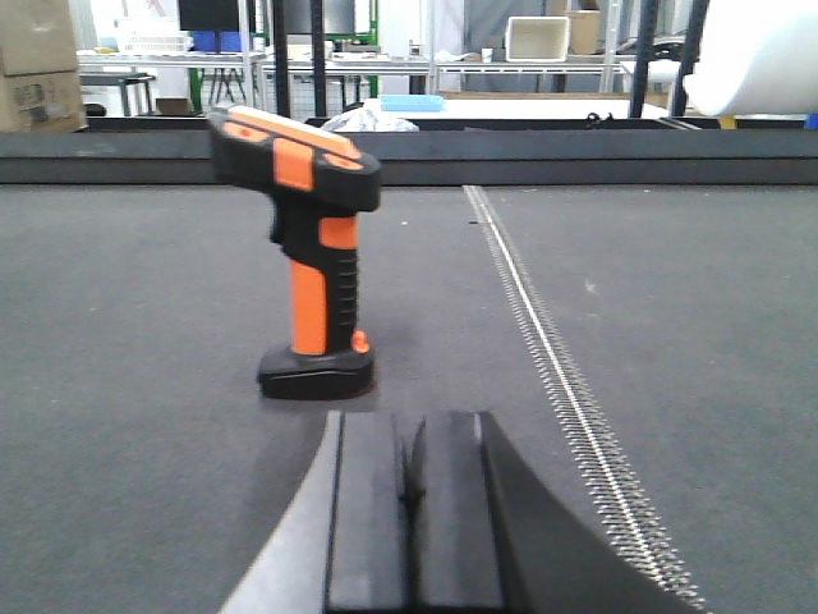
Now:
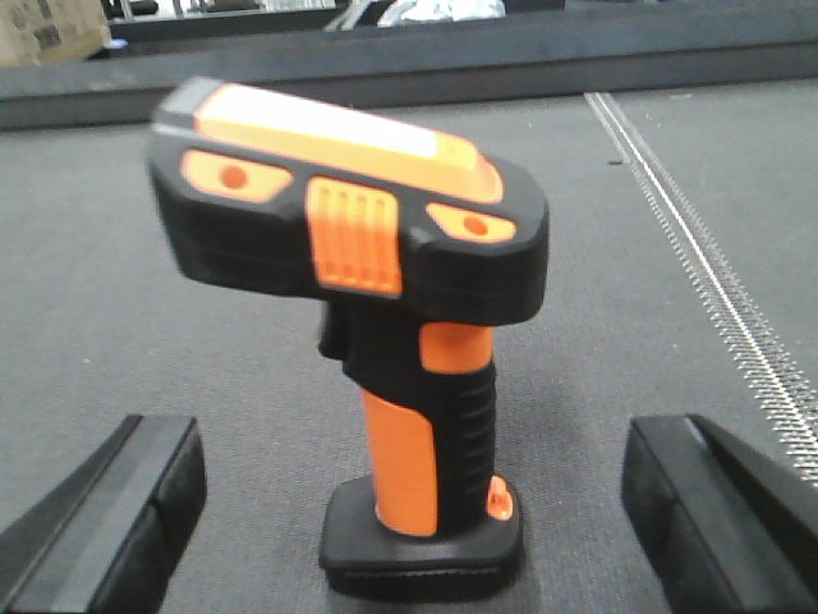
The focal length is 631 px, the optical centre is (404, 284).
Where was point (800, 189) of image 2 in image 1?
[586, 241]
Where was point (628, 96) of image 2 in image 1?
[493, 188]
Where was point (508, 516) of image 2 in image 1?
[364, 351]
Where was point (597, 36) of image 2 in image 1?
[470, 144]
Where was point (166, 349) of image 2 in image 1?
[150, 304]
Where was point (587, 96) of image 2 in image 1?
[464, 186]
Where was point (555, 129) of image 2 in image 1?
[437, 203]
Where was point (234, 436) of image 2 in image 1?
[200, 341]
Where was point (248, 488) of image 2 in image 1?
[211, 360]
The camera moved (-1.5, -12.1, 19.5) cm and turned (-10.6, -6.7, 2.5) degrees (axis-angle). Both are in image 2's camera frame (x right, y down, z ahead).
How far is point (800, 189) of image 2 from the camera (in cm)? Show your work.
Same point in image 1: (586, 241)
Lens distortion: small
Corrected for the turn = (586, 241) rotated by (10.6, 6.7, -2.5) degrees = (672, 106)
Disparity in x = 672 − 800 = -128 px
Pixels from centre = 672 − 404 = 268 px
Depth = (focal length × move right − pixels from centre × move ahead) ÷ disparity = (631 × (-1.5) − 268 × 19.5) ÷ (-128) = (-946.5 − 5226) ÷ (-128) = -6172.5 ÷ (-128) = 48.2 cm
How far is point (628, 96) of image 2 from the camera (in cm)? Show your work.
Same point in image 1: (493, 188)
Lens distortion: small
Corrected for the turn = (493, 188) rotated by (10.6, 6.7, -2.5) degrees = (569, 54)
Disparity in x = 569 − 628 = -59 px
Pixels from centre = 569 − 404 = 165 px
Depth = (focal length × move right − pixels from centre × move ahead) ÷ disparity = (631 × (-1.5) − 165 × 19.5) ÷ (-59) = (-946.5 − 3217.5) ÷ (-59) = -4164 ÷ (-59) = 70.6 cm
